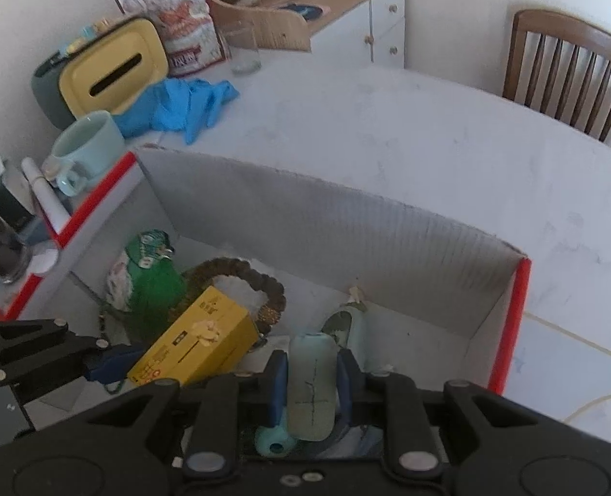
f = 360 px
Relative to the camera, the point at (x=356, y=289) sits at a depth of 0.253 m.
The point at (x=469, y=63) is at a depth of 0.925 m.
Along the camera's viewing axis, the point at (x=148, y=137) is 0.441 m out.
